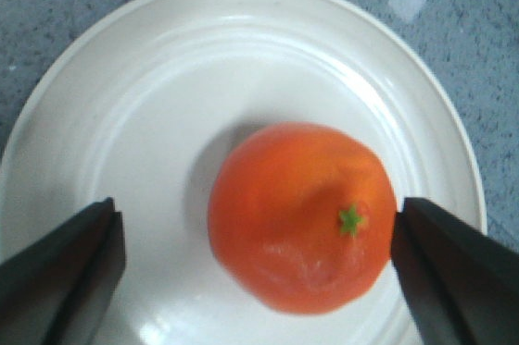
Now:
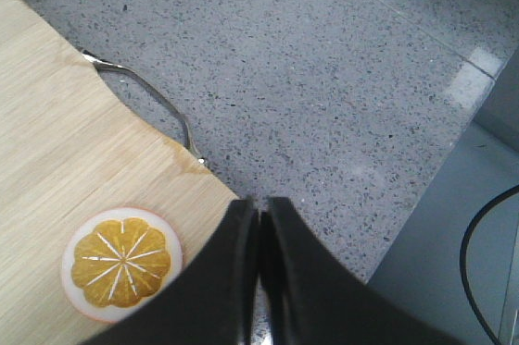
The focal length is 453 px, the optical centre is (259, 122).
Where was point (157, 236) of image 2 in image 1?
out of view
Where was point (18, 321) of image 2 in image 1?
out of view
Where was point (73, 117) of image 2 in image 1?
out of view
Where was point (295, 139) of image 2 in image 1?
out of view
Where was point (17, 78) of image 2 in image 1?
out of view
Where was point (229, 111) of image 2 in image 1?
out of view
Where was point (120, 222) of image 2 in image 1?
out of view
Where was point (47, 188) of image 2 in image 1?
out of view
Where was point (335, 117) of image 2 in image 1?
out of view
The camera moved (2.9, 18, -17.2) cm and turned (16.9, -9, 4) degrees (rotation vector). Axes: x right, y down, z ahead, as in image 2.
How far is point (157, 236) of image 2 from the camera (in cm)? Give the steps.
Match in image 1: out of view, so can't triangulate
Depth ~ 24.0 cm
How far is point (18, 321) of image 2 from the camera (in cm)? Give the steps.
Match in image 1: out of view, so can't triangulate
Depth ~ 21.6 cm
